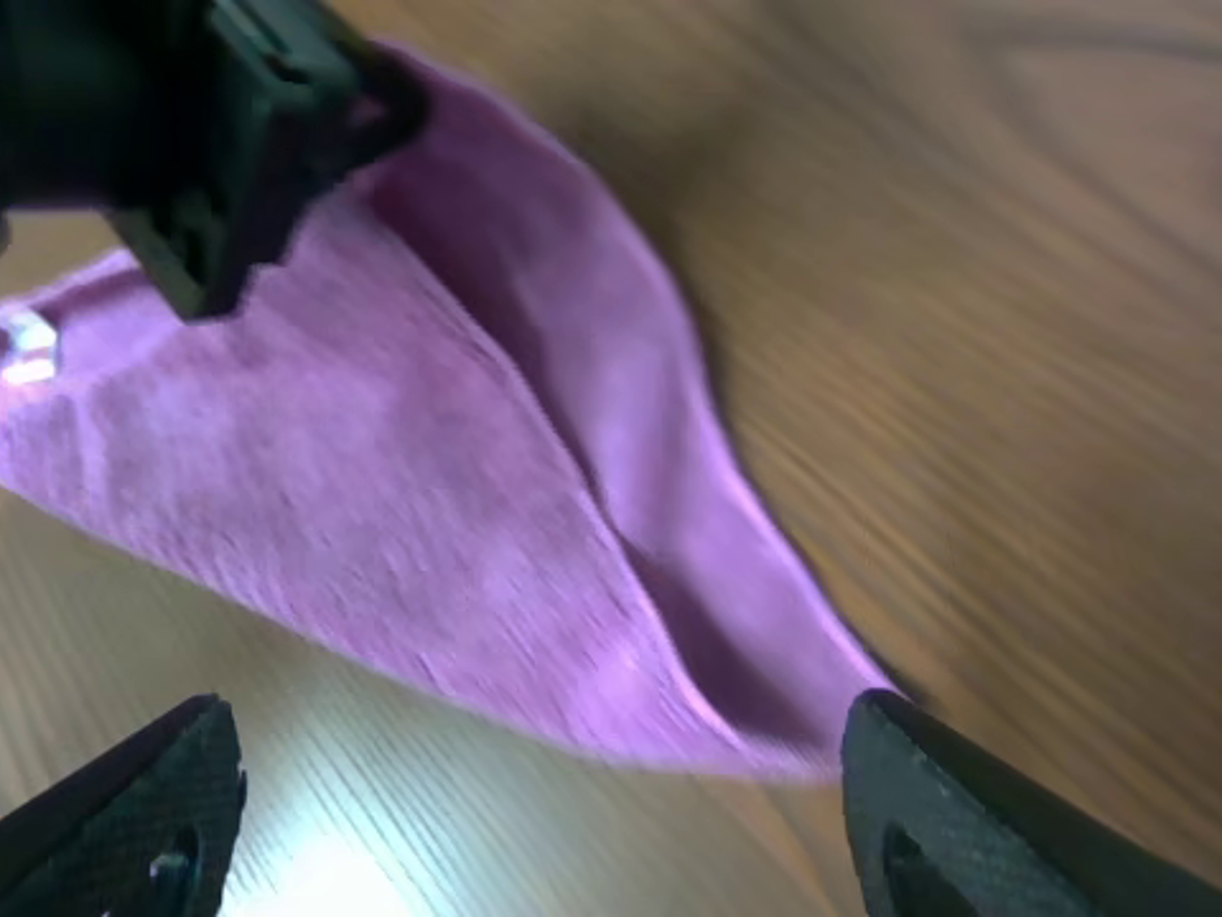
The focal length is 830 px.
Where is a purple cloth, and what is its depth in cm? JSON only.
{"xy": [416, 457], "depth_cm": 29.0}
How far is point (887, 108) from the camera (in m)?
0.28
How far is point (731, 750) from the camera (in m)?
0.23
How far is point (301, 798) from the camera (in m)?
0.26
